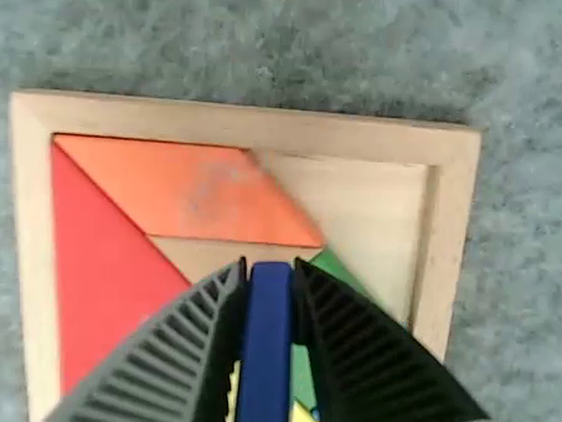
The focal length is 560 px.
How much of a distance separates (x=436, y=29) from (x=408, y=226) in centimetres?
5.3

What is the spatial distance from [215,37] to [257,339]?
0.265ft

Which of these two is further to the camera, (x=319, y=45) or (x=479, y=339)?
(x=479, y=339)

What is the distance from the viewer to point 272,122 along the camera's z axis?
145mm

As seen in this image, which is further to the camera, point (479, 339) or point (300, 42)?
point (479, 339)

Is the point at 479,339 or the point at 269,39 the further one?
the point at 479,339

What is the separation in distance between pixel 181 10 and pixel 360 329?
0.095 meters

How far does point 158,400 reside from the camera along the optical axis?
3.42 inches

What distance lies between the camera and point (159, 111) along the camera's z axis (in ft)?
0.479

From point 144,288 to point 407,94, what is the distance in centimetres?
9.0

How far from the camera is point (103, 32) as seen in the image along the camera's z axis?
150 millimetres

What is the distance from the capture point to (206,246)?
6.11 inches

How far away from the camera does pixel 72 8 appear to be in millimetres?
149

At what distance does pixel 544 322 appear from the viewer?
0.164 m

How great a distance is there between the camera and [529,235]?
0.156 meters

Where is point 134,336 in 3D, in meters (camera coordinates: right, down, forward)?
(-0.025, 0.022, 0.100)

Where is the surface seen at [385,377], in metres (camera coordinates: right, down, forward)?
(0.017, 0.027, 0.091)

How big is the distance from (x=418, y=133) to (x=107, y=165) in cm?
8.2

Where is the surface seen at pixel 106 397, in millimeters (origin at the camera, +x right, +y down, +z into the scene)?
(-26, 28, 87)

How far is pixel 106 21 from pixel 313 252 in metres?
0.082

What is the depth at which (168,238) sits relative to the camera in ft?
0.509
